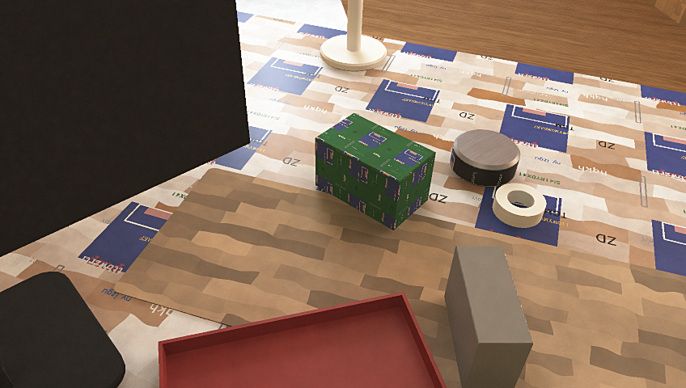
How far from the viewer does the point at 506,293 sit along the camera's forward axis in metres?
0.485

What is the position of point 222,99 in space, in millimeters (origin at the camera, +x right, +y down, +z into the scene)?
(-109, -86, 508)

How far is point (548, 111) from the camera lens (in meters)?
0.850

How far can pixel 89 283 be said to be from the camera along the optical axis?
1.902 ft

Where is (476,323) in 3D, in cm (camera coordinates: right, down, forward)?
(11.0, 10.6, 46.0)

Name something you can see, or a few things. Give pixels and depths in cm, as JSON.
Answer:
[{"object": "can", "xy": [484, 158], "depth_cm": 70.0}, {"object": "box", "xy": [374, 170], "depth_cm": 61.5}]

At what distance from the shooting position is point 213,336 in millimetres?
514

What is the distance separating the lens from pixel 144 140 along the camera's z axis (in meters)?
0.475

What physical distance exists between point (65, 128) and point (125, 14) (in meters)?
0.097

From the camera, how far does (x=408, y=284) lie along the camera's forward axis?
23.15 inches

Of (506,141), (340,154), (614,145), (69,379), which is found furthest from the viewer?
(614,145)

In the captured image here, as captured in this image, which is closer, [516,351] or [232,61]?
[516,351]

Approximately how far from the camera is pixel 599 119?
83.7 centimetres

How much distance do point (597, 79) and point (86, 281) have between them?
0.816 m

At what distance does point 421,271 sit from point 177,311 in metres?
0.254

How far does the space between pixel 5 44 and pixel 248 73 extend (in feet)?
1.833

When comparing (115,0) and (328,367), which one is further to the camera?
(328,367)

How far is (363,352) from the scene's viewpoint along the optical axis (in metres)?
0.522
